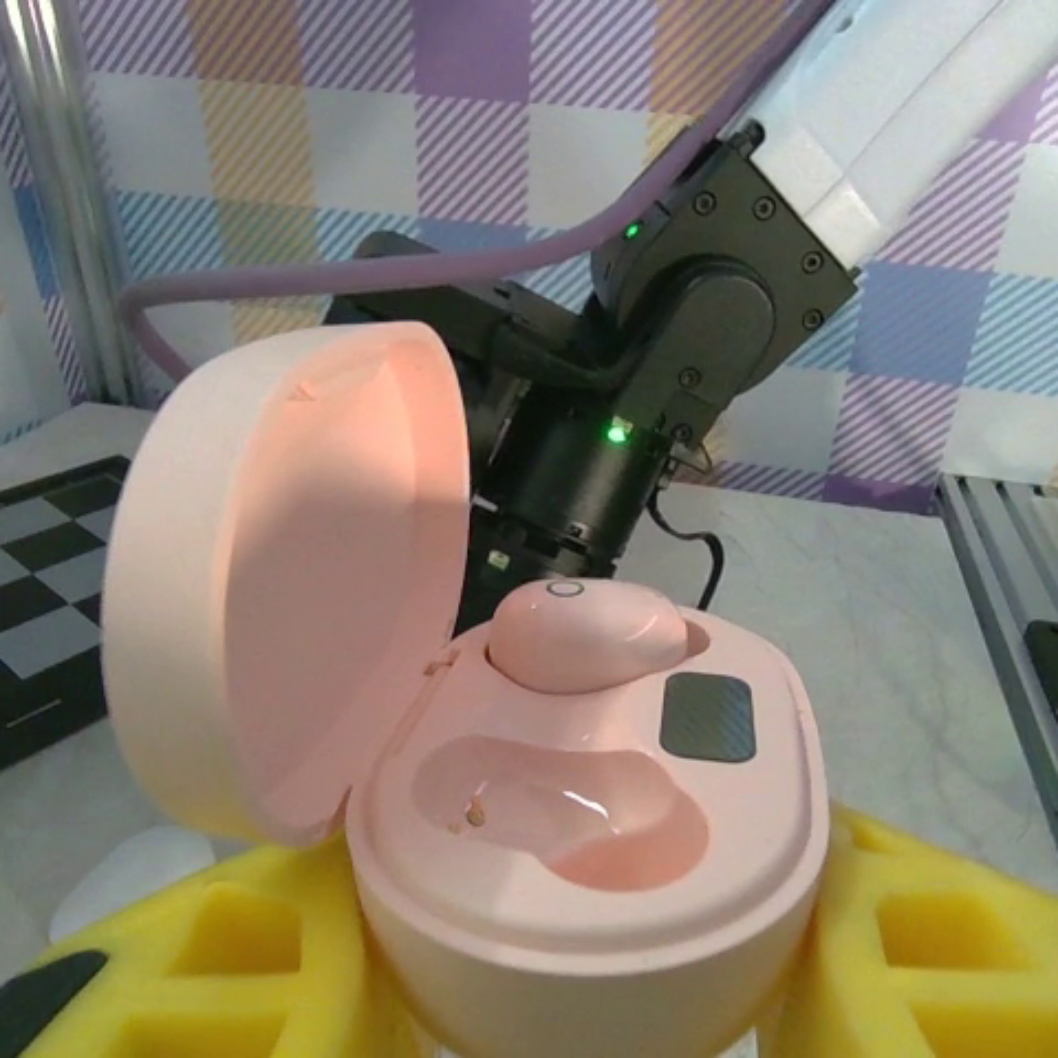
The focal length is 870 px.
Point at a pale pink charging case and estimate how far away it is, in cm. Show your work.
Location: (583, 891)
Edge pixels: (151, 434), (763, 999)
Size in pixels = sqrt((763 - 151)**2 + (999 - 434)**2) = 833 px
Real size ~ 5.8 cm
Distance = focal length * real size / size in pixels = 870 * 5.8 / 833 = 6.1 cm
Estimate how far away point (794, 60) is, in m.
0.243
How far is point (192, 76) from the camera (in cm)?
66.7
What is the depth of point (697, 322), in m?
0.245
